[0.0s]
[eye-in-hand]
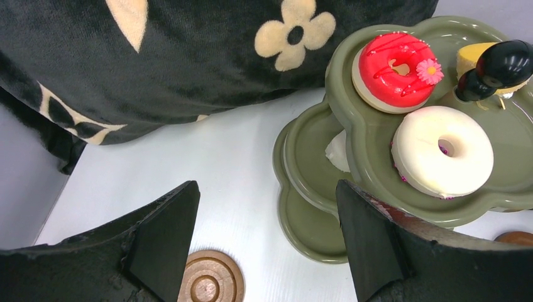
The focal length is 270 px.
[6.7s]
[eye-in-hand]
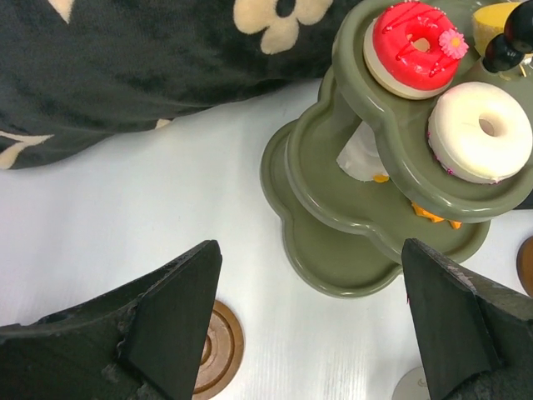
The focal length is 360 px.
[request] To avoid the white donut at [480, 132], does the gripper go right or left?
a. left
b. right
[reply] a
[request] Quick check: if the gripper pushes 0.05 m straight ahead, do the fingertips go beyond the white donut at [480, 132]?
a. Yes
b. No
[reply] b
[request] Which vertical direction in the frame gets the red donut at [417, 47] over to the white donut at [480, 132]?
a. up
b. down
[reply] b
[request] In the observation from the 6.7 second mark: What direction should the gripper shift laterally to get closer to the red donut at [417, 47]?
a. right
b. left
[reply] a
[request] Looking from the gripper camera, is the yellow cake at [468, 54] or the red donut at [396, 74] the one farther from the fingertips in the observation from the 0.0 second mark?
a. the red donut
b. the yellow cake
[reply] b
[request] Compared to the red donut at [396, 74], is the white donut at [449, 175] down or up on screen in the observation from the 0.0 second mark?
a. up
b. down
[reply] b
